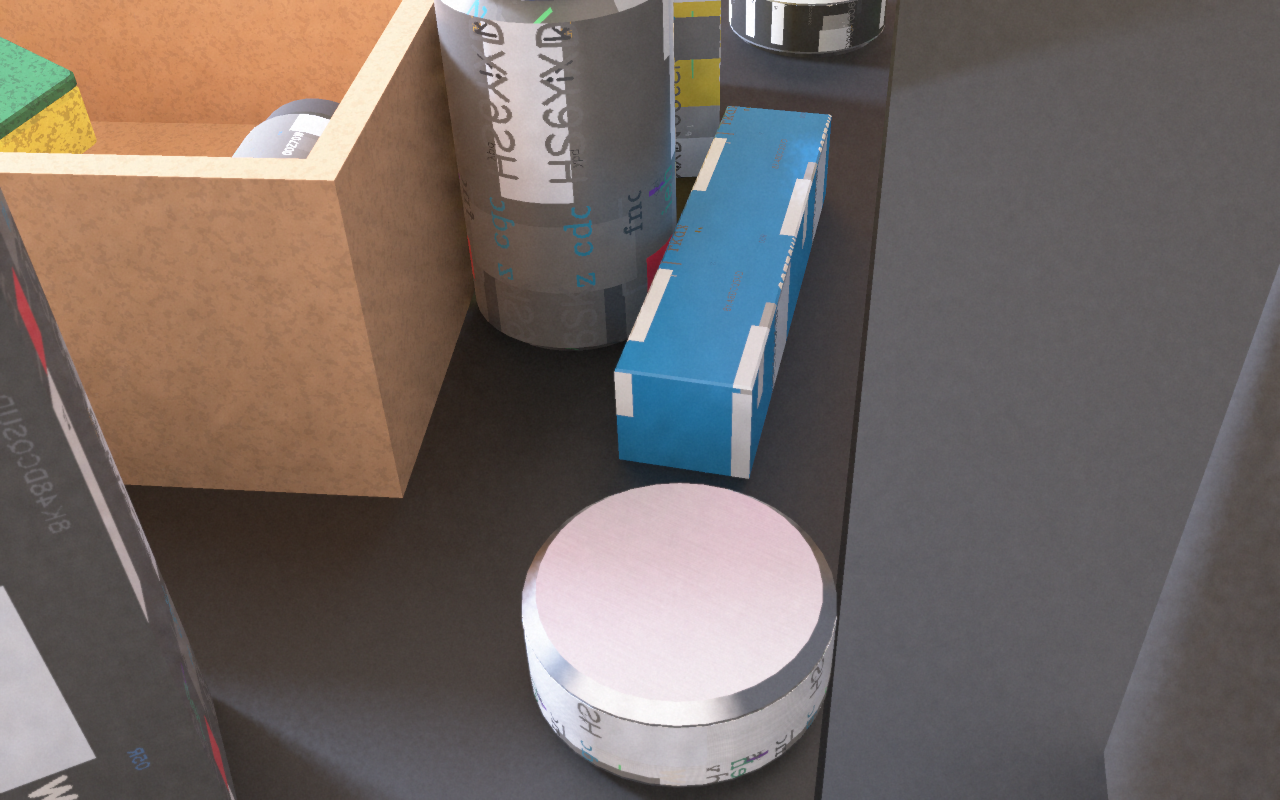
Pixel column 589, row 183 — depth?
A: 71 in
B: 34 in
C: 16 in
C
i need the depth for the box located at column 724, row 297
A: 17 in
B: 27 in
A
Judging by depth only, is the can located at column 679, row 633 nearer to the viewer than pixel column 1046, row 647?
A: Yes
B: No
A
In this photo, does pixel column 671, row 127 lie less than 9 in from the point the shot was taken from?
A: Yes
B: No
B
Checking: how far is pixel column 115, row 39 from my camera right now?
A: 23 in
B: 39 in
A
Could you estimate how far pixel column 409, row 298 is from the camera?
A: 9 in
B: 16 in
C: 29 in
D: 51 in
B
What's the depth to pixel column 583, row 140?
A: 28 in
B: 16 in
B
